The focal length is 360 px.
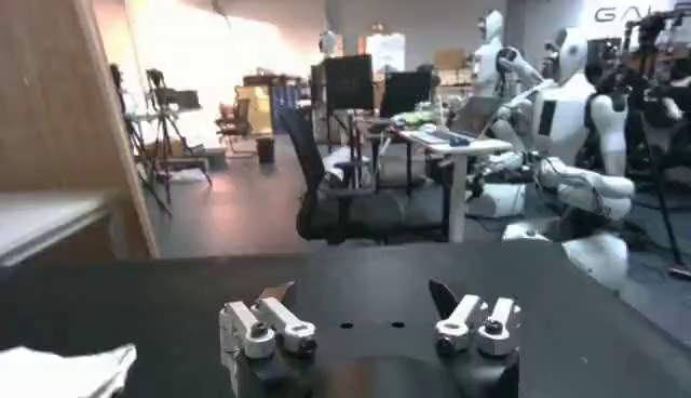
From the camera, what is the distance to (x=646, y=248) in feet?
7.903

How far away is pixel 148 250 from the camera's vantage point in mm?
1197

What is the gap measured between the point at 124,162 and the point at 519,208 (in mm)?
2625

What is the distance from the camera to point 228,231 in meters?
2.979

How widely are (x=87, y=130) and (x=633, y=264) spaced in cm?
299.0

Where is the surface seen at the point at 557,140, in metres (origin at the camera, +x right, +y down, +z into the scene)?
(0.965, -0.305, 1.645)

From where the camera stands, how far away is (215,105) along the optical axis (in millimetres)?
6498

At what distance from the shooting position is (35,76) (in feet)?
4.206

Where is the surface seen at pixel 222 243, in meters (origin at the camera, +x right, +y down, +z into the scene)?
(-0.973, 0.290, 2.744)

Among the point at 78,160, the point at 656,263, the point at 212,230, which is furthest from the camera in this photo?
the point at 212,230

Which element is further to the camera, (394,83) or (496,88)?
(394,83)

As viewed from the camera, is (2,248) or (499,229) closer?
(2,248)

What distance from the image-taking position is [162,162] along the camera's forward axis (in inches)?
176.87

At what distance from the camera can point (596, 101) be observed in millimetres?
1480

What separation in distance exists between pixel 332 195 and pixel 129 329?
1.110 metres

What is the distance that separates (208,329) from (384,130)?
204.9cm

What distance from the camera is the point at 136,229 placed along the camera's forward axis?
1286mm

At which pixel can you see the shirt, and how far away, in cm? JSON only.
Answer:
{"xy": [65, 370], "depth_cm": 40.5}
